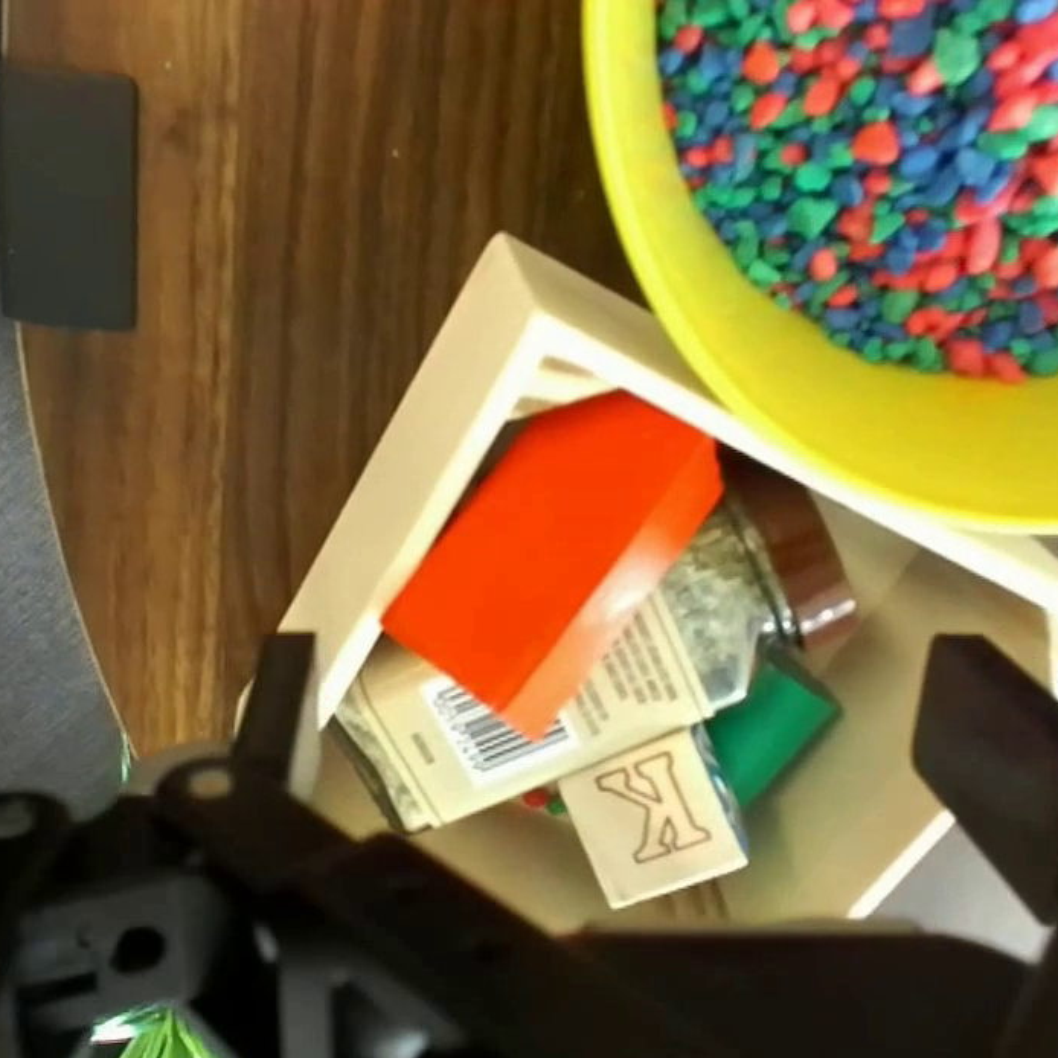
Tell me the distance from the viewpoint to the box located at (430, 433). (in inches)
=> Roughly 8.4 inches.
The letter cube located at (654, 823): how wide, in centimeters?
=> Roughly 3.3 centimeters.
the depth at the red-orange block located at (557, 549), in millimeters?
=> Roughly 191 millimeters.
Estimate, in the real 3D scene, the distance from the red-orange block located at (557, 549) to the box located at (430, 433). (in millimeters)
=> Roughly 38 millimeters.
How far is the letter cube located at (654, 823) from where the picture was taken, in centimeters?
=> Roughly 23.0 centimeters.
